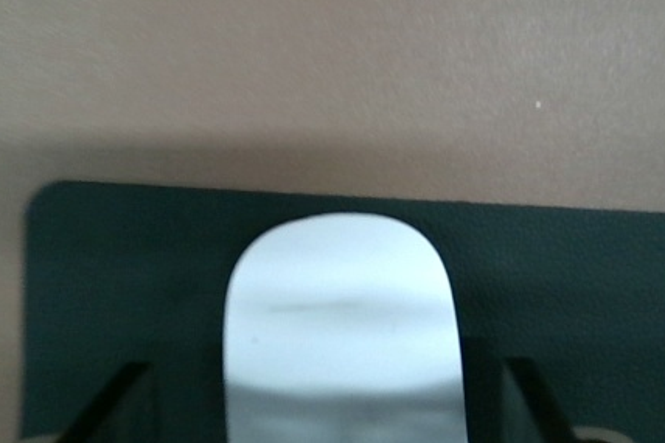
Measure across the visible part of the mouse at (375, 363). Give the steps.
Physical span: about 6.1 cm
Endpoints: (224, 372), (460, 358)
Span in pixels = sqrt((460 - 224)^2 + (372 - 358)^2) = 236 px
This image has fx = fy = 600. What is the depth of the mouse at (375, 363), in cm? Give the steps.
Distance = focal length * physical span / span in pixels = 600 * 6.1 / 236 = 15.5 cm
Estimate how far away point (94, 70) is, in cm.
15.9
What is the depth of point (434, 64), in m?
0.159
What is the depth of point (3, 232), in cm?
16.2
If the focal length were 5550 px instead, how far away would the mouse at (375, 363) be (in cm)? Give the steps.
Distance = focal length * physical span / span in pixels = 5550 * 6.1 / 236 = 143.5 cm
